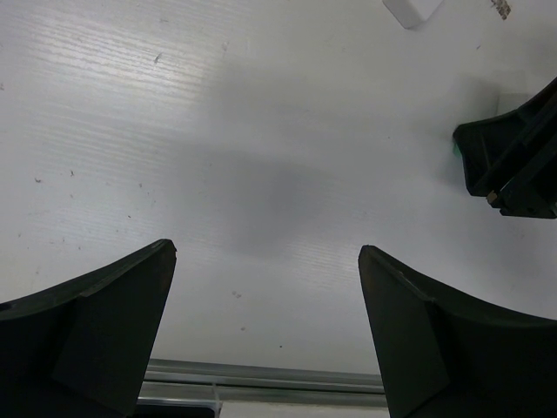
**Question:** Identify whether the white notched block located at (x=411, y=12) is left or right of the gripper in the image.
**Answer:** right

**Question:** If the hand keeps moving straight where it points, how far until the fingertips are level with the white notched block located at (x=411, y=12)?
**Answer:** 18.9 centimetres or so.

